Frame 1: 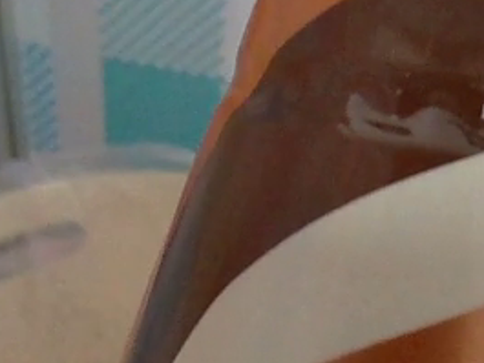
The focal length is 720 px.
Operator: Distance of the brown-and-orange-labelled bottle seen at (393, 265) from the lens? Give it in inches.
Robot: 2.2 inches
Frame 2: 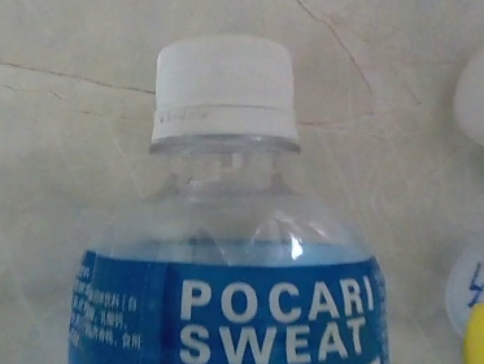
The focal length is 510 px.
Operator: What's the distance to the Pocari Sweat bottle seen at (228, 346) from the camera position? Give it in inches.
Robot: 3.1 inches
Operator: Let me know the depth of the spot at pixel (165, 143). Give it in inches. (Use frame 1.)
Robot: 20.5 inches
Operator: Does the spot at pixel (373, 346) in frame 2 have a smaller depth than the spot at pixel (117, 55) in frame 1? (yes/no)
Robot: Yes
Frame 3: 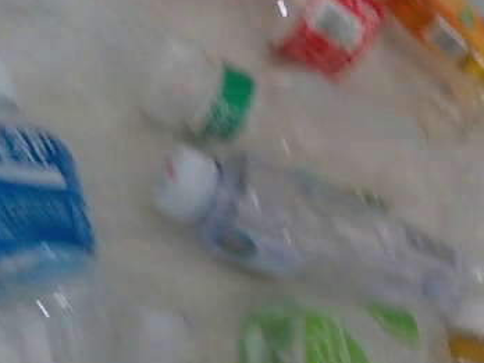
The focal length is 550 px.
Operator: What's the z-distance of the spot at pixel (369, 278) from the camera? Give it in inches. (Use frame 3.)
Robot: 11.2 inches
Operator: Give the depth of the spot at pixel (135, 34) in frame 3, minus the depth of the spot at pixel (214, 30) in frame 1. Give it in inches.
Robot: -5.7 inches
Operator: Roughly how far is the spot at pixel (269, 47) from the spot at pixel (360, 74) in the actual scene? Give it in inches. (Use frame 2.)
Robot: 2.5 inches
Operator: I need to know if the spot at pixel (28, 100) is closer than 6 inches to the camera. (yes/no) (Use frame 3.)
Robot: No
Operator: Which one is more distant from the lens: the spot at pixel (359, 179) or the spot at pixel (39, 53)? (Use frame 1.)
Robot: The spot at pixel (39, 53)
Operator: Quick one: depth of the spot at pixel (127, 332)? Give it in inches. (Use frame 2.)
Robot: 3.2 inches
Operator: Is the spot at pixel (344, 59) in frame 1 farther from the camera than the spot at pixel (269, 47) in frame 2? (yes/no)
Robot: No
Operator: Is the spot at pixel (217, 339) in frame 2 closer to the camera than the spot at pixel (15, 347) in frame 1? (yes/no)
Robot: Yes
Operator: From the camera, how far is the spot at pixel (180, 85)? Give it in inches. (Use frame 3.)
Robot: 10.7 inches
